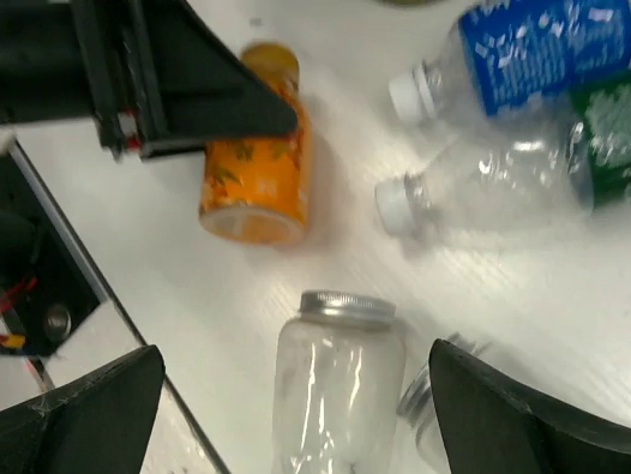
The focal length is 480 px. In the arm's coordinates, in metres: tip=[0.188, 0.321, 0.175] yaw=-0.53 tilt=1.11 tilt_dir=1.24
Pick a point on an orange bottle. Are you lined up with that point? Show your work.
Orange bottle: pixel (254, 198)
Spot straight below the gripper: (392, 366)
Gap right in the image ≈ -0.052 m
Gap up in the image ≈ 0.084 m
Image right, in the arm's axes = (cos(yaw), sin(yaw)) = (cos(-0.53), sin(-0.53)) = (0.863, -0.506)
Image up, in the arm's axes = (-sin(yaw), cos(yaw)) = (0.506, 0.863)
Move = gap right * image right + gap up * image up = -0.052 * (0.863, -0.506) + 0.084 * (0.506, 0.863) = (-0.002, 0.099) m
Target = tip + move = (0.188, 0.321) + (-0.002, 0.099) = (0.186, 0.420) m
Distance to move = sqrt((-0.002)^2 + 0.099^2) = 0.099 m
Lined up (within 0.02 m)? 0.099 >= 0.02, so no
